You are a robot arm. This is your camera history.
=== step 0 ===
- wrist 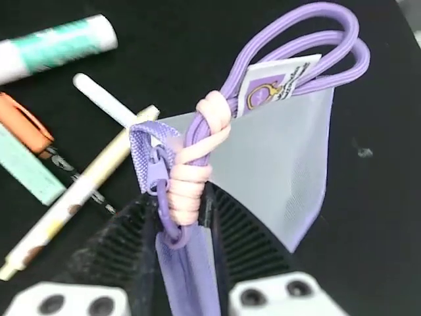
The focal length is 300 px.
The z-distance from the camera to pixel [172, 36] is 24 cm.
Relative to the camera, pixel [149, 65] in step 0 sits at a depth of 24 cm.
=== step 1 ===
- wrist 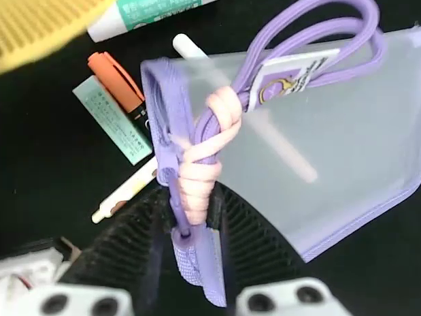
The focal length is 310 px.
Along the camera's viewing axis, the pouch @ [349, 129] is 24 cm out.
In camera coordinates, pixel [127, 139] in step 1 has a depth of 20 cm.
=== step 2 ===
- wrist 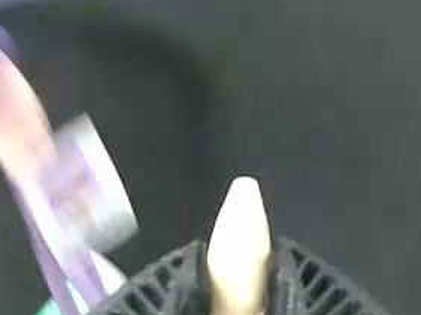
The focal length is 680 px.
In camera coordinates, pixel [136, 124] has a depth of 31 cm.
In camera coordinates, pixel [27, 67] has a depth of 32 cm.
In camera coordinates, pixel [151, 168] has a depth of 31 cm.
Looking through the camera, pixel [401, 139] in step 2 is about 30 cm away.
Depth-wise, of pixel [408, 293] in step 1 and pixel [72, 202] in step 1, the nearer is pixel [72, 202] in step 1.
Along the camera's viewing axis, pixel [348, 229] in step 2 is 29 cm out.
